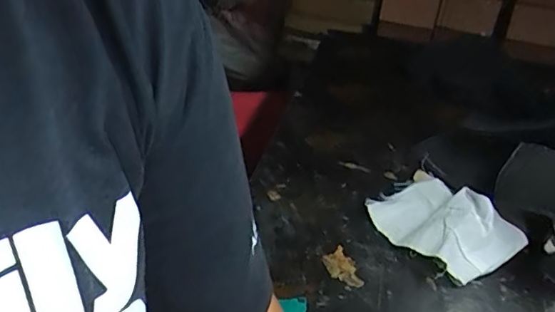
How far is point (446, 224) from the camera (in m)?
0.673
